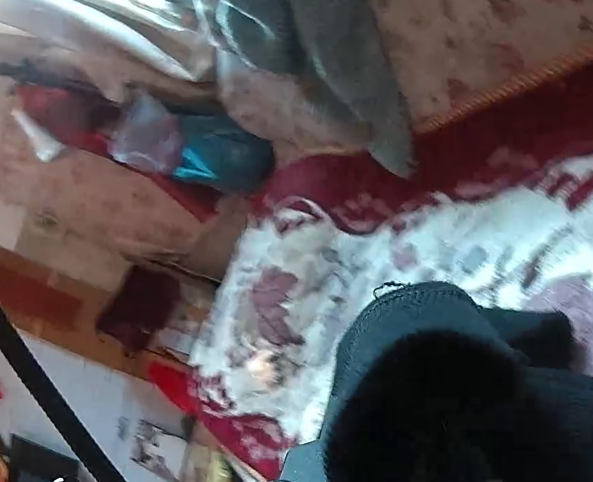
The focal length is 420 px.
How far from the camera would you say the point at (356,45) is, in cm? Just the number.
43.8
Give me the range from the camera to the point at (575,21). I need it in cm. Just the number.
23.3
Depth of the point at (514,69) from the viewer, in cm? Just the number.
31.1
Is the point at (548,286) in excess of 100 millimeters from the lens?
yep
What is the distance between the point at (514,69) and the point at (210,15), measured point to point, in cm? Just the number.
55.6
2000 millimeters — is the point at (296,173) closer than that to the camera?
yep
